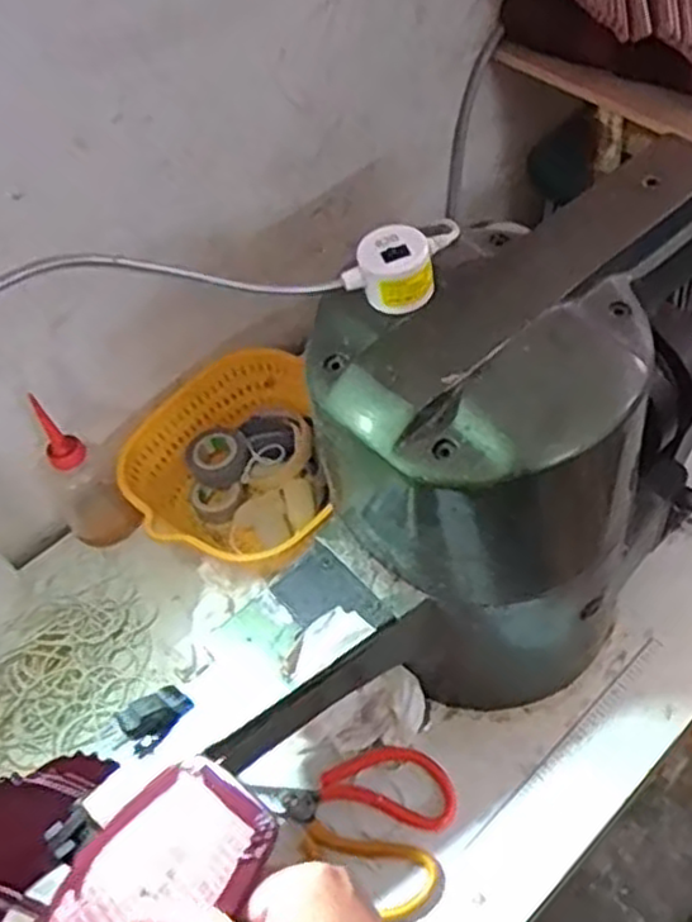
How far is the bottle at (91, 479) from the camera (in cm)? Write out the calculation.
Endpoints: (28, 395), (118, 543)
Real size ≈ 15.7 cm
Size in the image = √((118 - 28)² + (543 - 395)²) = 173 px
Focal length ≈ 850 px
Distance = focal length · real size / size in the image = 850 · 15.7 / 173 = 77.1 cm
